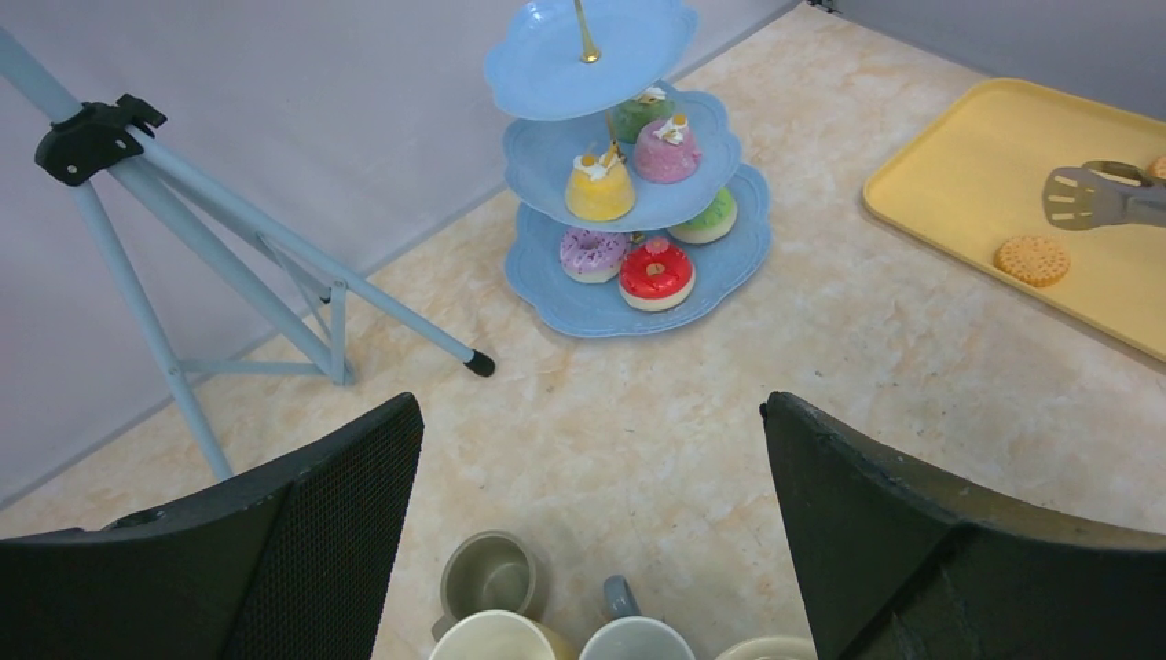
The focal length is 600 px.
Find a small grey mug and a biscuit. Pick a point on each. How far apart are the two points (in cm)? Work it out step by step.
Small grey mug: pixel (495, 574), depth ≈ 43.3 cm
Biscuit: pixel (1030, 255), depth ≈ 47.1 cm
Gap across the image ≈ 48.4 cm
Depth gap = 47.1 - 43.3 = 3.8 cm
Straight-line distance = √(gap across the image² + depth gap²) = √(48.4² + 3.8²) = 48.5 cm
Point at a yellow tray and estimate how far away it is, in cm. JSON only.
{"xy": [953, 191], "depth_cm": 53.5}
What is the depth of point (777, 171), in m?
0.60
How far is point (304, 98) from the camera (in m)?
0.56
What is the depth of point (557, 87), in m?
0.42
